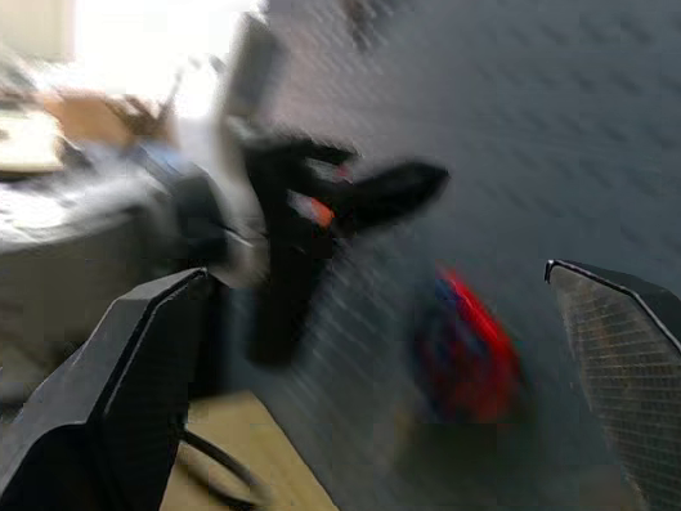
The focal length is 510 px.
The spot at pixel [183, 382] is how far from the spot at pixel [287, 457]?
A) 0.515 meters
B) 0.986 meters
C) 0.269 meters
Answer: A)
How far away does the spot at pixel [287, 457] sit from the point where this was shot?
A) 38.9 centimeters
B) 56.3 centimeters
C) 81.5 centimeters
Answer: B)
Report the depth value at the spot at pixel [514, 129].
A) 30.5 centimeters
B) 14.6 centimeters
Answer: A)
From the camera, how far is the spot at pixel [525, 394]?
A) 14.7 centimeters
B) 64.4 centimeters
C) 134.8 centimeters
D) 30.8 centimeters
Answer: D)
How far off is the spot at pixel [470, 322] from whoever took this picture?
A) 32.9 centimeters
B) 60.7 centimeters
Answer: A)
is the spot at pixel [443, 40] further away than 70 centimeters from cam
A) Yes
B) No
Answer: B)
